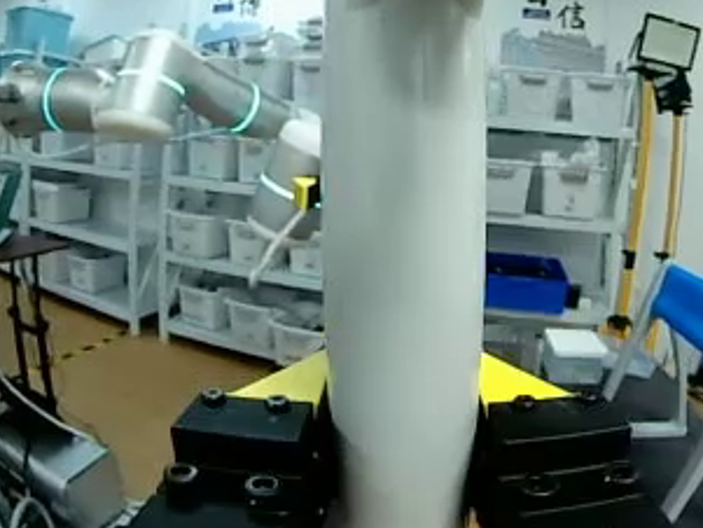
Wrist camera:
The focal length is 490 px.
depth to the point at (31,440):
1.06 m.
closer: the point at (68,188) or the point at (624,134):
The point at (624,134).
camera-to-point at (89,307) distance:
3.07 m.
distance from camera to the point at (122,174):
2.57 m.
